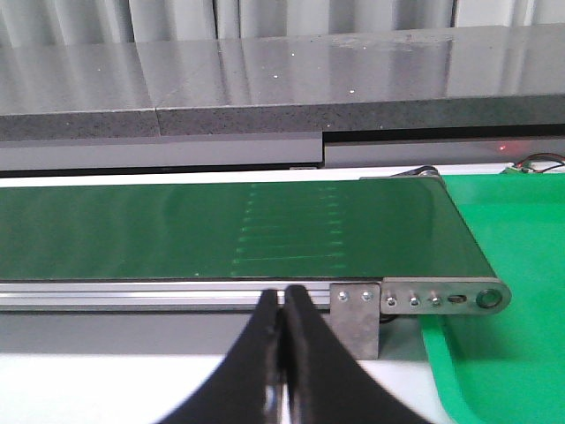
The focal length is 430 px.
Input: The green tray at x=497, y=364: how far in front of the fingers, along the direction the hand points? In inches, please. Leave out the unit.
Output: 5.9
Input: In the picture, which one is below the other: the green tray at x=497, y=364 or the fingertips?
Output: the green tray at x=497, y=364
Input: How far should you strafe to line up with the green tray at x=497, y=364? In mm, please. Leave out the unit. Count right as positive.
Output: 147
